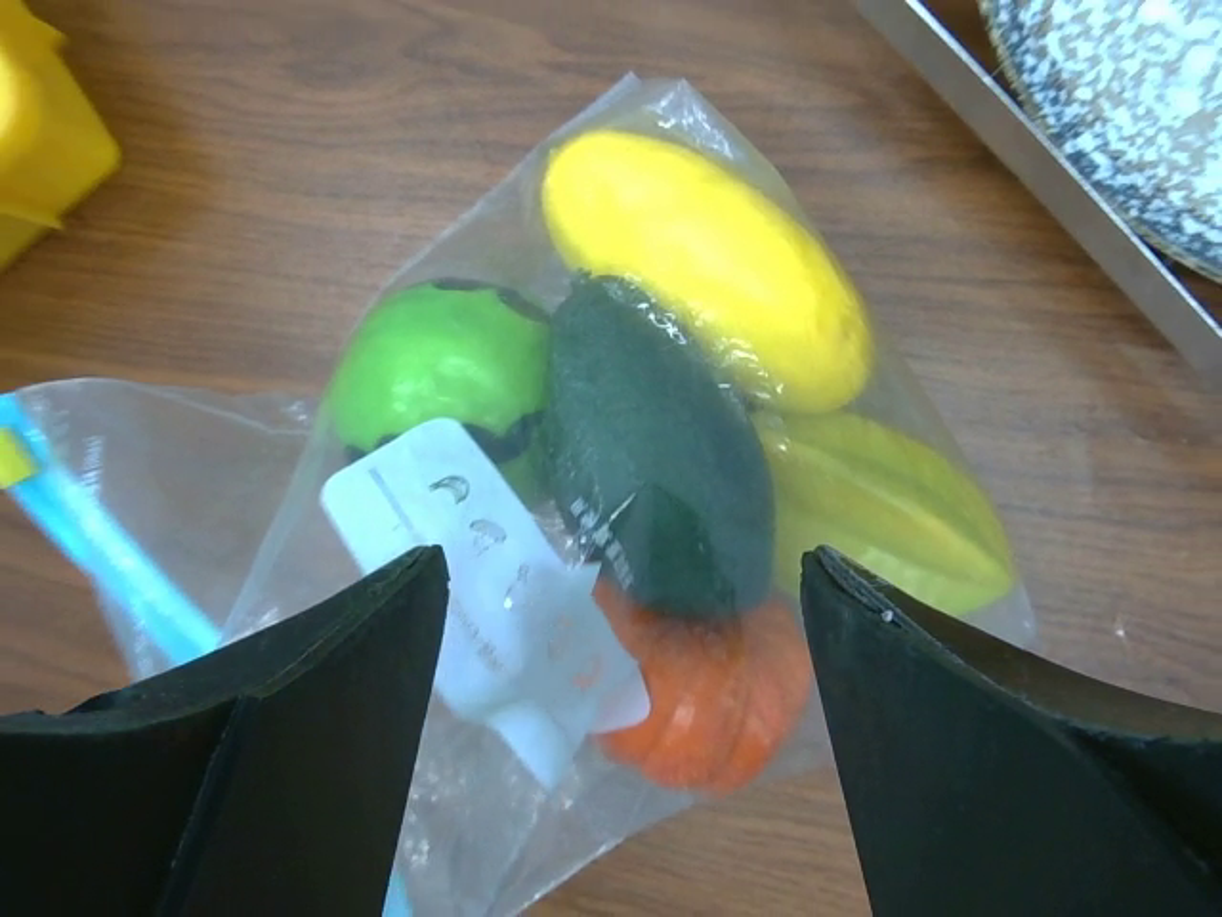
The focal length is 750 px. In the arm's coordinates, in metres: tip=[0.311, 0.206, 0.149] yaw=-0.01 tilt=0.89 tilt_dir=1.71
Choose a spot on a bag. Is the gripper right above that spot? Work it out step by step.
Bag: at (621, 574)
Going straight down, the gripper lands at: (640, 547)
Offset right in the image ≈ -0.004 m
Offset up in the image ≈ -0.007 m
Image right, in the arm's axes = (cos(yaw), sin(yaw)) = (cos(-0.01), sin(-0.01)) = (1.000, -0.010)
Image up, in the arm's axes = (-sin(yaw), cos(yaw)) = (0.010, 1.000)
Move = offset right × image right + offset up × image up = -0.004 × (1.000, -0.010) + (-0.007) × (0.010, 1.000) = (-0.004, -0.007) m
New position = tip + move = (0.311, 0.206) + (-0.004, -0.007) = (0.307, 0.199) m
Distance to move = √((-0.004)² + (-0.007)²) = 0.008 m
Lined up (within 0.02 m)? 0.008 < 0.02, so yes
